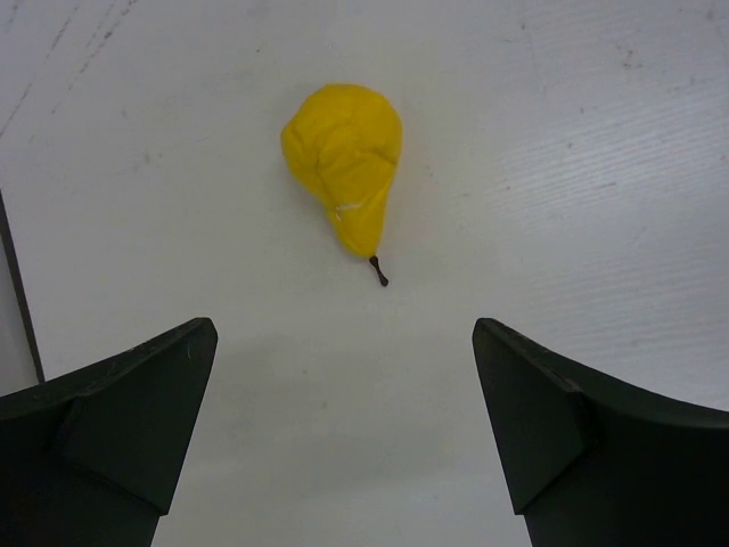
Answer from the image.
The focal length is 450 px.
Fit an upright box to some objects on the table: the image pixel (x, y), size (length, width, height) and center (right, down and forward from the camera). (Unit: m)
- yellow toy pear: [342, 144], [0.095, 0.057, 0.059], [-0.012, -0.049, 0.246] m

